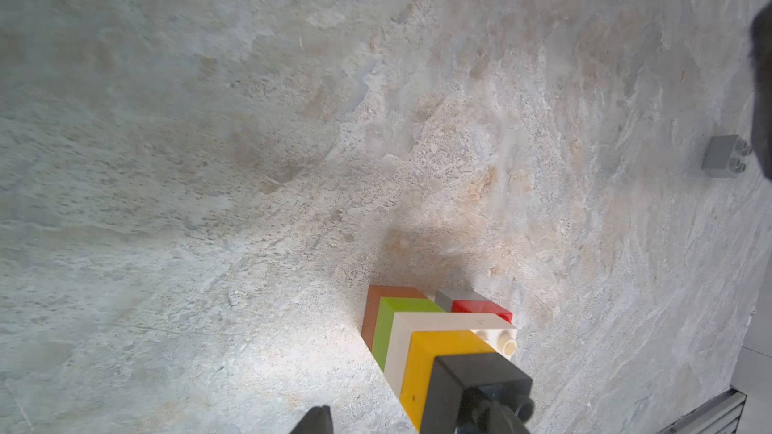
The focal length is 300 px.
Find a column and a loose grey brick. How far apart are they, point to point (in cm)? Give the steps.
Column: pixel (439, 351), depth ≈ 11.2 cm
Loose grey brick: pixel (724, 157), depth ≈ 28.3 cm
Gap in the image plane ≈ 31.0 cm
Depth gap = 28.3 − 11.2 = 17.1 cm
Straight-line distance = √(gap in the image plane² + depth gap²) = √(31.0² + 17.1²) = 35.4 cm
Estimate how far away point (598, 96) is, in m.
0.21
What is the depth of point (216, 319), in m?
0.14
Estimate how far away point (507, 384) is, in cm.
10.1
